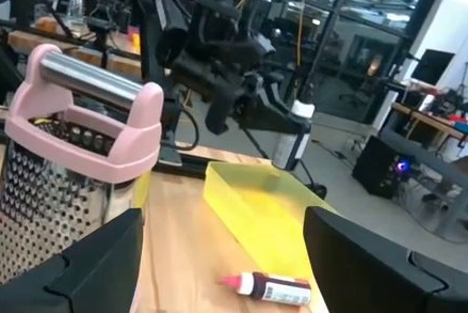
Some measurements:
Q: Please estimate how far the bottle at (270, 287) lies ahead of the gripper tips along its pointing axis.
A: 10.6 inches from the fingertips.
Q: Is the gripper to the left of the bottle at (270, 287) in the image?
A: Yes.
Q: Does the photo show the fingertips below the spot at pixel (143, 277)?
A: No.
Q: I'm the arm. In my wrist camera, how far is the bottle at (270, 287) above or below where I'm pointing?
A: 9.7 inches down.
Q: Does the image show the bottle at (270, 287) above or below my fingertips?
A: The bottle at (270, 287) appears below the fingertips in the image.
